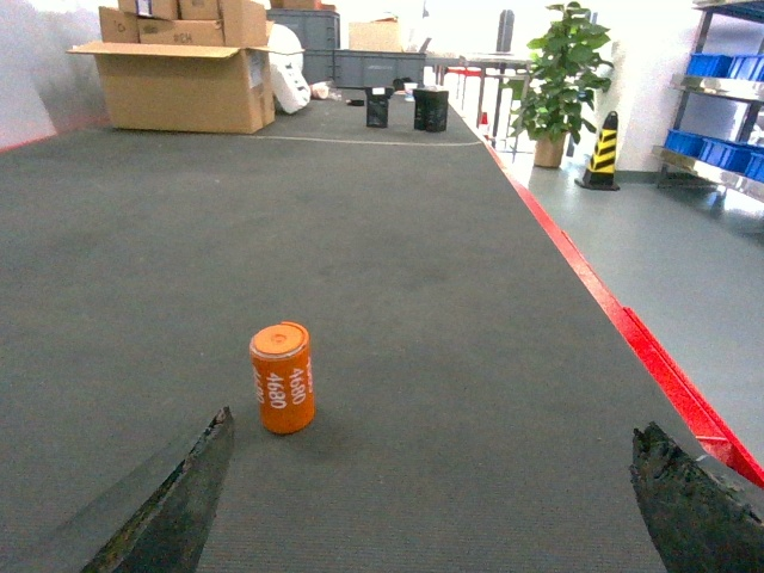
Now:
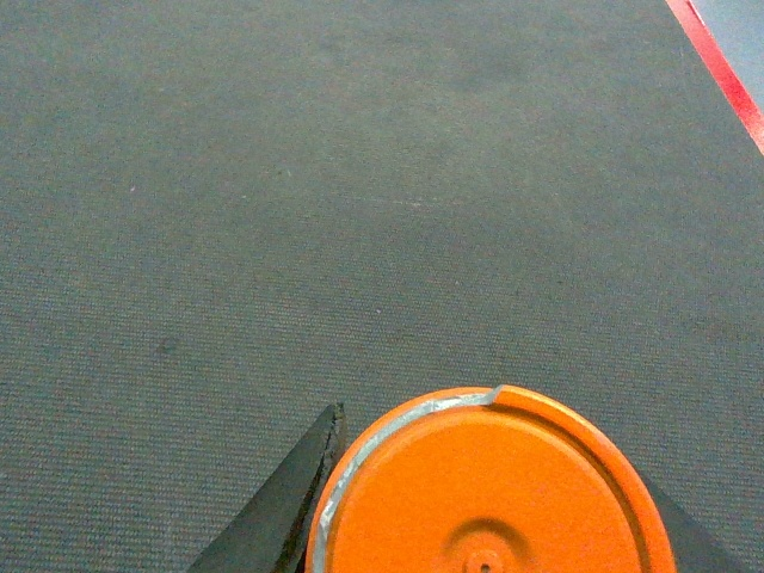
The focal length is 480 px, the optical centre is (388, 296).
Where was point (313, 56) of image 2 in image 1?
[314, 279]
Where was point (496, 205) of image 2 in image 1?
[425, 350]
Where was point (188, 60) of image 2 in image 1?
[236, 285]
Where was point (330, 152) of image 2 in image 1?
[322, 328]
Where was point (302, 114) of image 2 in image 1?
[306, 309]
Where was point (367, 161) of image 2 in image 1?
[345, 332]
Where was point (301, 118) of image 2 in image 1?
[305, 312]
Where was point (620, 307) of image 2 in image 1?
[502, 399]
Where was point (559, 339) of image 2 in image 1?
[461, 418]
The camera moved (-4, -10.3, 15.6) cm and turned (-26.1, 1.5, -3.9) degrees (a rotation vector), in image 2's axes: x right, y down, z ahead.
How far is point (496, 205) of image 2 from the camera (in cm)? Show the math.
Same point in image 1: (425, 350)
Lens distortion: small
With the camera's turn undone = (425, 350) rotated by (26.1, -1.5, 3.9) degrees = (418, 127)
Disparity in x = 418 - 496 = -78 px
Pixels from centre = 418 - 388 = 30 px
Depth = (focal length * move right - pixels from centre * move ahead) / disparity = (480 * (-4) - 30 * 15.6) / (-78) = (-1920 - 468) / (-78) = -2388 / (-78) = 30.6 cm
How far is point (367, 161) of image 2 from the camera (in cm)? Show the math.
Same point in image 1: (345, 332)
Lens distortion: small
With the camera's turn undone = (345, 332) rotated by (26.1, -1.5, 3.9) degrees = (334, 100)
Disparity in y = 100 - 161 = -61 px
Pixels from centre = 100 - 296 = -196 px
Depth = (focal length * move down - pixels from centre * move ahead) / disparity = (480 * (-10.3) - (-196) * 15.6) / (-61) = (-4944 - (-3057.6)) / (-61) = -1886.4 / (-61) = 30.9 cm
